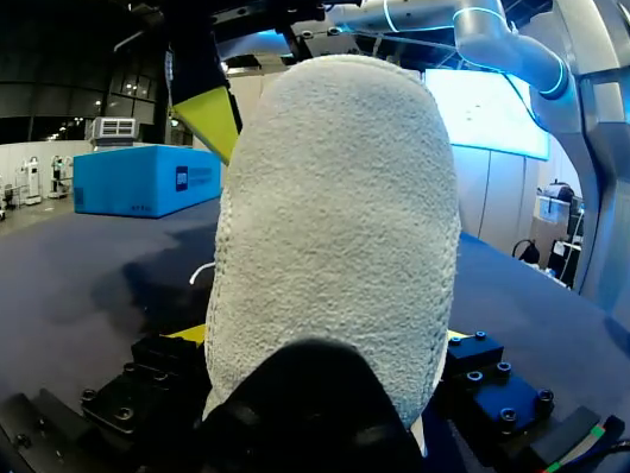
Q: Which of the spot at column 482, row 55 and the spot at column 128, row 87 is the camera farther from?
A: the spot at column 128, row 87
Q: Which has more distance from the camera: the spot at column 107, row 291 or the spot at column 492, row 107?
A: the spot at column 492, row 107
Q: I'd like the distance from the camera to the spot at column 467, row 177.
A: 2.02 metres
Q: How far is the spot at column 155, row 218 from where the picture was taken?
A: 0.42 metres
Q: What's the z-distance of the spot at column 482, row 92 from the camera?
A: 1.38 metres
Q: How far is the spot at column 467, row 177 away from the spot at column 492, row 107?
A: 0.79 metres
